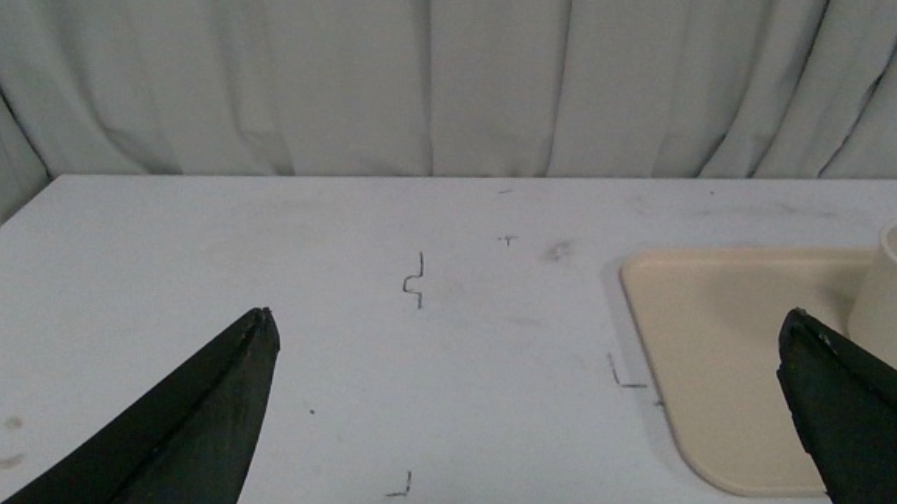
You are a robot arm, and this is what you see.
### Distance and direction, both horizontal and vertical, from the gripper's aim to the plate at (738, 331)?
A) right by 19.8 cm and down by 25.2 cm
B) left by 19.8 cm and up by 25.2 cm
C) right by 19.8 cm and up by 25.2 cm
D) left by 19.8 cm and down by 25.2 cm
A) right by 19.8 cm and down by 25.2 cm

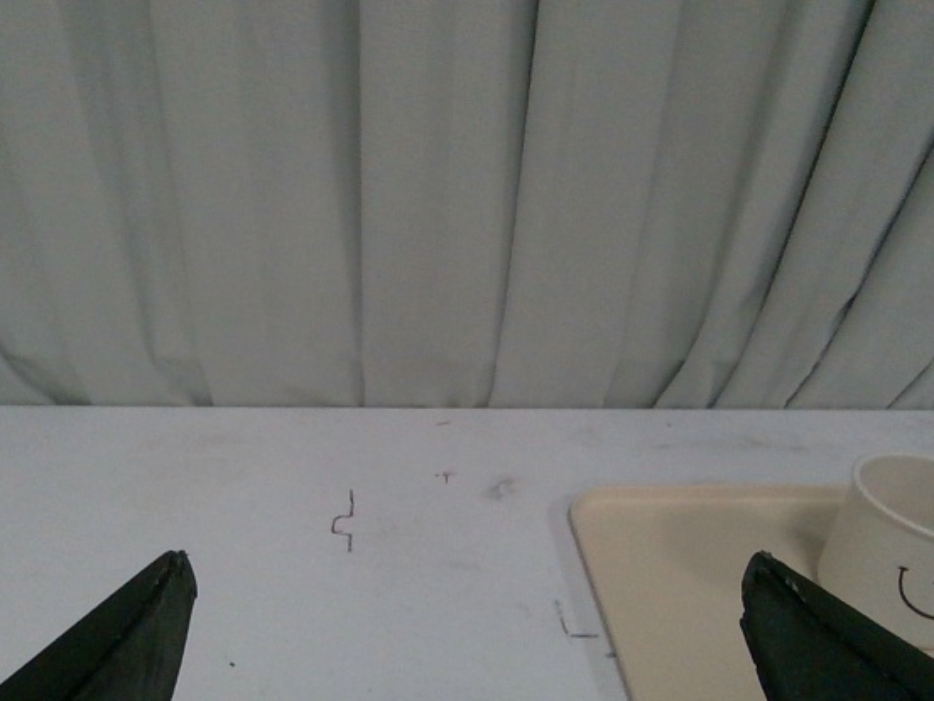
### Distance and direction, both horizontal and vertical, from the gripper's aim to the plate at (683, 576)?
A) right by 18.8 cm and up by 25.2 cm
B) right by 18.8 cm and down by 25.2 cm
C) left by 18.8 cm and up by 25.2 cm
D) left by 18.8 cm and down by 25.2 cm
B) right by 18.8 cm and down by 25.2 cm

